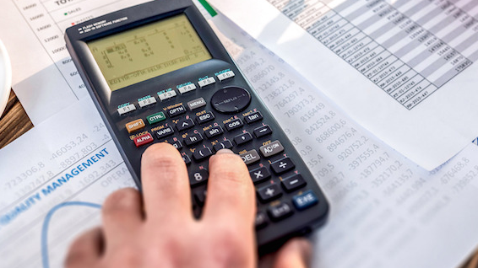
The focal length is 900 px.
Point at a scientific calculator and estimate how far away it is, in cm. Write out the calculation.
Pixel: (192, 109)
Edges: (95, 18), (318, 225)
Apparent size = √((318 - 95)² + (225 - 18)²) = 304 px
Real size ≈ 16.6 cm
Distance = focal length × real size / apparent size = 900 × 16.6 / 304 = 49.1 cm
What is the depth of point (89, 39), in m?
0.511
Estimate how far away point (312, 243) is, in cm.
45.3
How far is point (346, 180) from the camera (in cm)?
47.5
